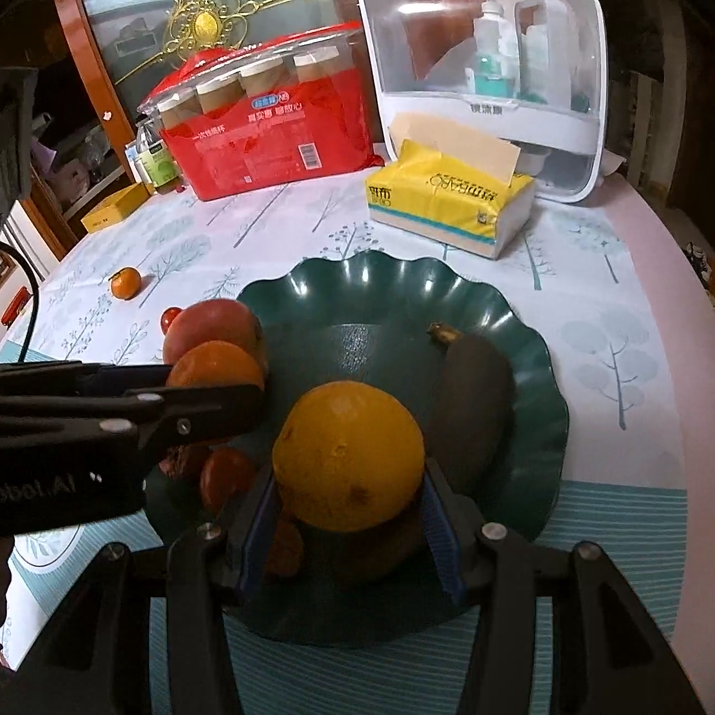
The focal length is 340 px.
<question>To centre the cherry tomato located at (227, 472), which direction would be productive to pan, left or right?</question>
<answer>Left.</answer>
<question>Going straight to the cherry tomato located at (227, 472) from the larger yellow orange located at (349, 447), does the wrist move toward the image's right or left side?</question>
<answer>Left.</answer>
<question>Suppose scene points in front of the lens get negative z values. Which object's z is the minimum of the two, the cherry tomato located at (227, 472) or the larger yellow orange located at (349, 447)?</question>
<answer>The cherry tomato.</answer>
